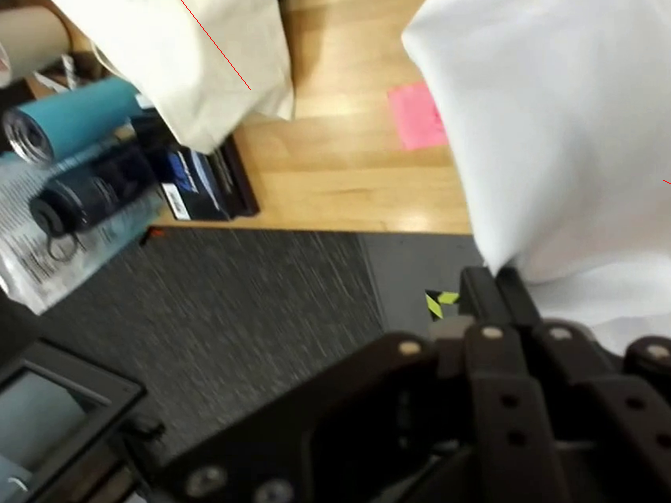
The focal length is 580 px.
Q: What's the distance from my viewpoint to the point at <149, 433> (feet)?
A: 12.3 feet
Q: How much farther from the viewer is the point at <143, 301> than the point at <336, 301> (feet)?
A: 2.3 feet
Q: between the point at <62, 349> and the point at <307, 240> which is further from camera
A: The point at <62, 349>
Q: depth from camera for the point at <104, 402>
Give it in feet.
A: 11.2 feet
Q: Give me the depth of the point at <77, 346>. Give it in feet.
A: 11.9 feet
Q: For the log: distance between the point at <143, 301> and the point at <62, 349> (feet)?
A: 4.0 feet
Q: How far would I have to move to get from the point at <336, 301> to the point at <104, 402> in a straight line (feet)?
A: 6.2 feet
